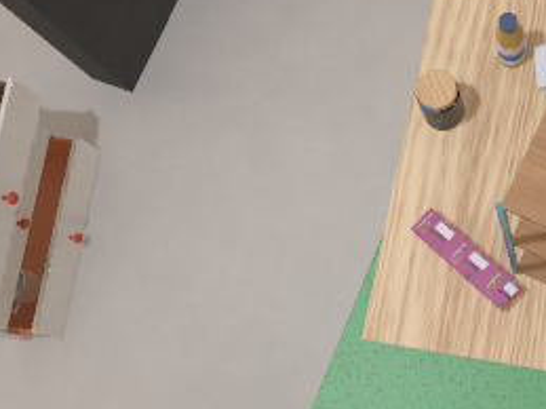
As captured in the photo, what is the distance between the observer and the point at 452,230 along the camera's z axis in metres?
1.538

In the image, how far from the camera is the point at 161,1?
280.6 centimetres

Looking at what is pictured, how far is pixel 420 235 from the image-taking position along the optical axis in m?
1.550

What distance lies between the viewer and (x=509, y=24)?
1.490 m

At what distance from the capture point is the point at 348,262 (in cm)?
257.1

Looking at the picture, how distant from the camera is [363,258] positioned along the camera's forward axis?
2564 mm

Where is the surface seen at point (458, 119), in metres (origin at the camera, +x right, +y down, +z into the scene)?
(0.290, -0.135, 1.590)

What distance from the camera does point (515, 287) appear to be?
149.0 cm

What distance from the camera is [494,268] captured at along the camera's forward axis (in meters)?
1.506

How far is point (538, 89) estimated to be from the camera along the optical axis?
158.6cm
